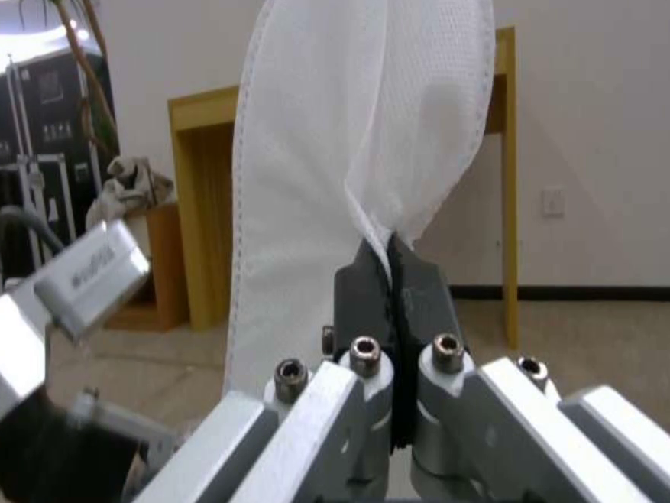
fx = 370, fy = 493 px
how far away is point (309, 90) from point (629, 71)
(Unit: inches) Roughly 66.3 in.
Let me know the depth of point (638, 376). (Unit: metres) I'd say 0.976 m.
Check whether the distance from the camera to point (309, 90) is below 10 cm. no
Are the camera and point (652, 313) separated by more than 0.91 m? yes
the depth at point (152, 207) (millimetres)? Around 1410 mm.
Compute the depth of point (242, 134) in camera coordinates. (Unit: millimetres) About 170 mm from the camera.
